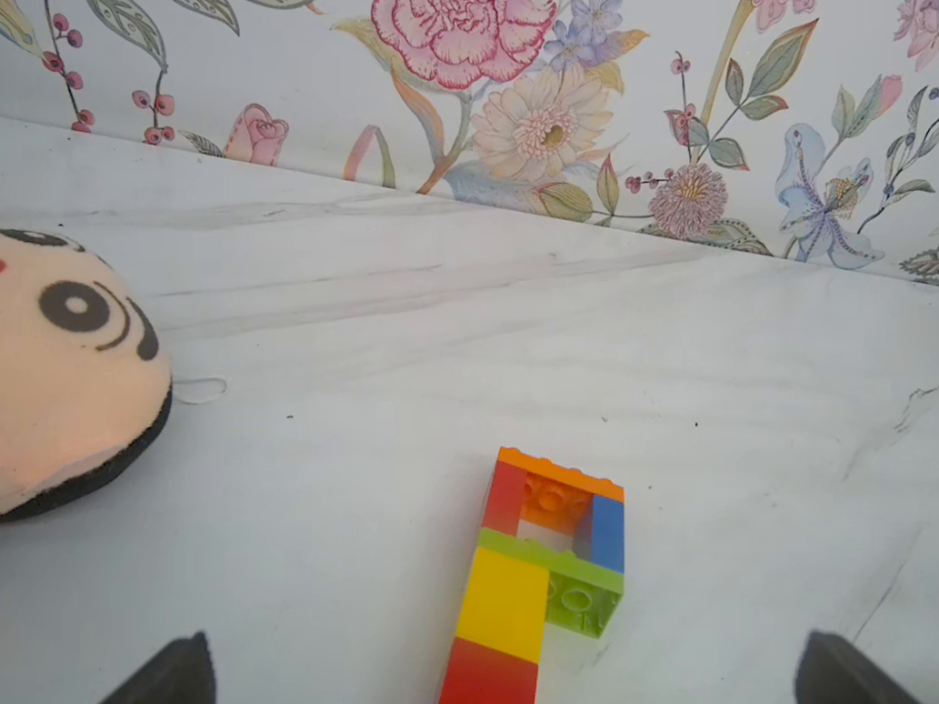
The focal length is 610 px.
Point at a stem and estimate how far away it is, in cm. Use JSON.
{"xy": [744, 12], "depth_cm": 58.7}
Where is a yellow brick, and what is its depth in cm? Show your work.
Location: (501, 622)
Edges: (495, 649), (520, 560)
Size in the image = √((520 − 495)² + (649 − 560)²) = 92 px
True size ≈ 3.3 cm
Distance = focal length × true size / size in the image = 610 × 3.3 / 92 = 21.9 cm
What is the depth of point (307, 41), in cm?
52.5
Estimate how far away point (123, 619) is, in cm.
22.2
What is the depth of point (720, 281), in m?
0.606
